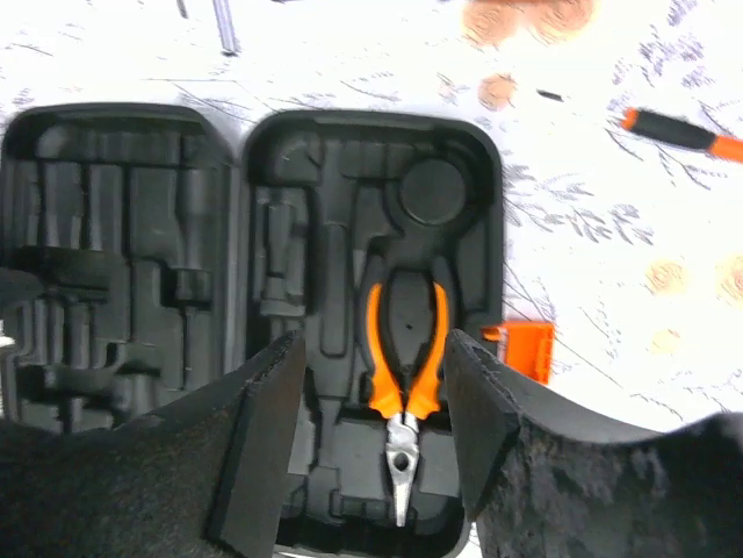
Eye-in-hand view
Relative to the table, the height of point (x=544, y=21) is 0 millimetres.
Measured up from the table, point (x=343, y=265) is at 15 millimetres.
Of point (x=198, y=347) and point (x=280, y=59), point (x=280, y=59) is lower.
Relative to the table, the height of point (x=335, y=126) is 19 millimetres.
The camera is 275 millimetres above the table.
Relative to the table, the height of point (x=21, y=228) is 26 millimetres.
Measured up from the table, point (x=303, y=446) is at 25 millimetres.
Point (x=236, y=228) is 30 millimetres above the table.
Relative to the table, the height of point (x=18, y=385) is 25 millimetres.
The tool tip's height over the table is 130 millimetres.
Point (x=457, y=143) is 23 millimetres above the table.
